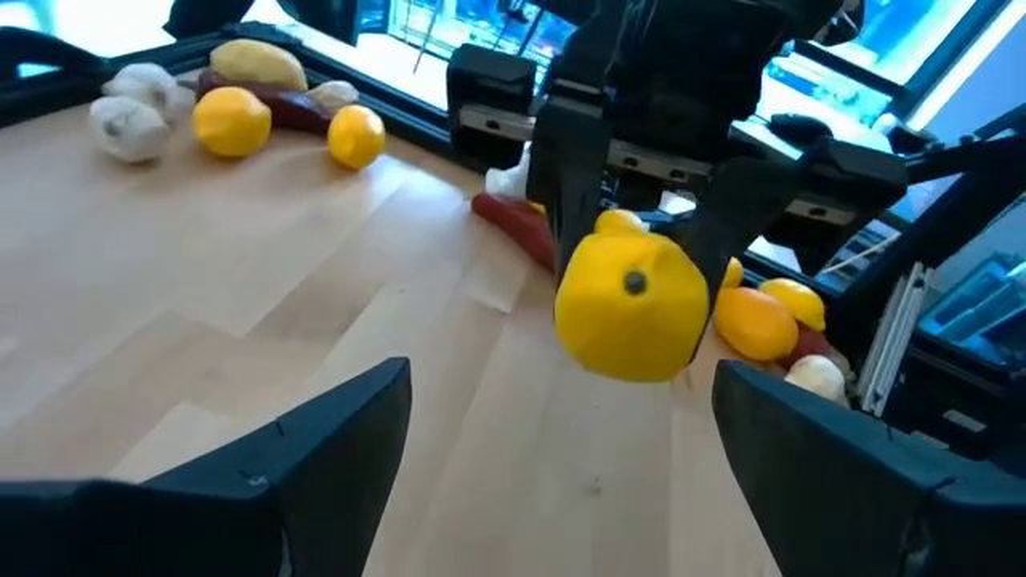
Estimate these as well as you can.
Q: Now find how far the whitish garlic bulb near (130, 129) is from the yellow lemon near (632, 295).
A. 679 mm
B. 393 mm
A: B. 393 mm
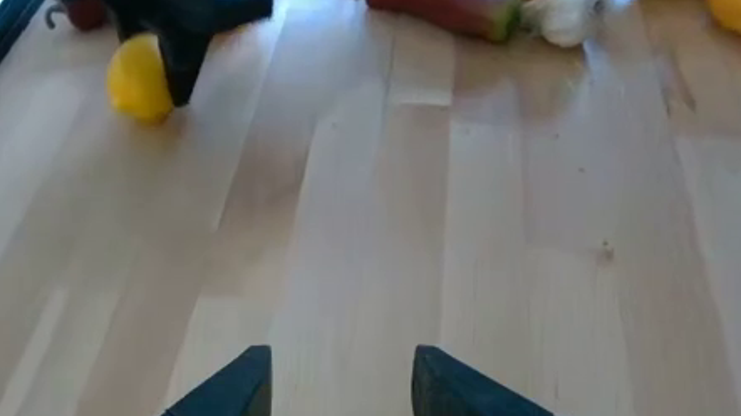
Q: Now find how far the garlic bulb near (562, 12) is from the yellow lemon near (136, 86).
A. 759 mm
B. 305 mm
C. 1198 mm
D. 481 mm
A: B. 305 mm
